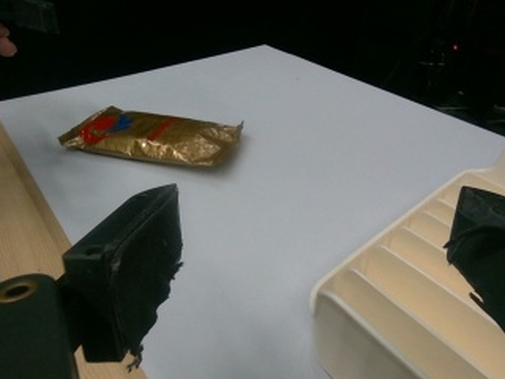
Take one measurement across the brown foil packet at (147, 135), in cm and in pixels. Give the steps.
Actual span ≈ 19.4 cm
Endpoints: (76, 126), (236, 147)
Span in the image = √((236 − 76)² + (147 − 126)²) = 161 px
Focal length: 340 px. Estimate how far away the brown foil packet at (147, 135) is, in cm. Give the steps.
Depth = focal length × actual span / span in the image = 340 × 19.4 / 161 = 41.0 cm
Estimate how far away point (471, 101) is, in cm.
202.7
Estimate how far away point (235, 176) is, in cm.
37.1
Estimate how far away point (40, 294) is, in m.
0.061
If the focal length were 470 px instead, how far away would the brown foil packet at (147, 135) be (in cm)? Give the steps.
Depth = focal length × actual span / span in the image = 470 × 19.4 / 161 = 56.6 cm
